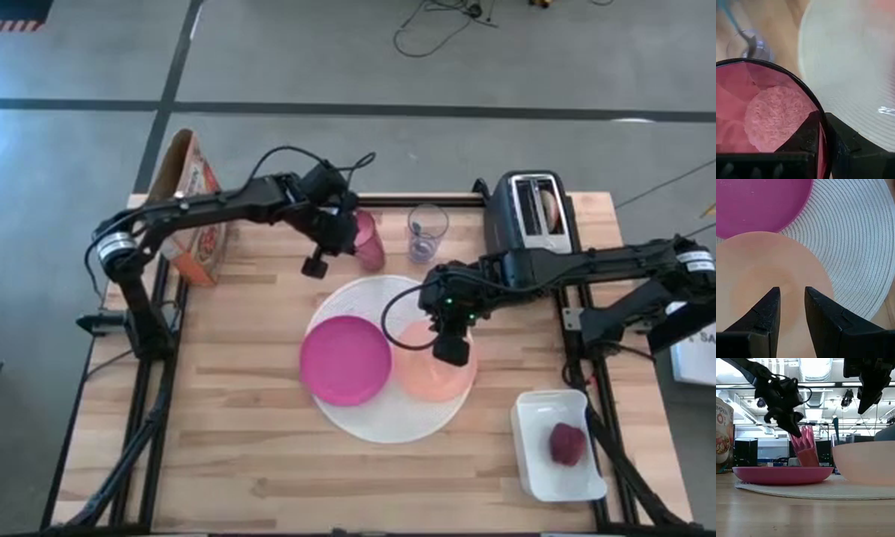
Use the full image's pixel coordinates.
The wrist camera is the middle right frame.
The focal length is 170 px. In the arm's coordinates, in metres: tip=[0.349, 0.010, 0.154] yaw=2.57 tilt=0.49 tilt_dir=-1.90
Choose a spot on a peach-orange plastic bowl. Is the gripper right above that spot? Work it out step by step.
Peach-orange plastic bowl: pixel (760, 287)
Spot straight below the gripper: (801, 291)
Gap right in the image ≈ -0.059 m
Gap up in the image ≈ 0.007 m
Image right, in the arm's axes = (cos(yaw), sin(yaw)) = (cos(2.57), sin(2.57)) = (-0.841, 0.541)
Image up, in the arm's axes = (-sin(yaw), cos(yaw)) = (-0.541, -0.841)
Move = gap right * image right + gap up * image up = -0.059 * (-0.841, 0.541) + 0.007 * (-0.541, -0.841) = (0.046, -0.038) m
New position = tip + move = (0.349, 0.010) + (0.046, -0.038) = (0.395, -0.028) m
Distance to move = sqrt(0.046^2 + (-0.038)^2) = 0.060 m
Lined up (within 0.02 m)? 0.060 >= 0.02, so no
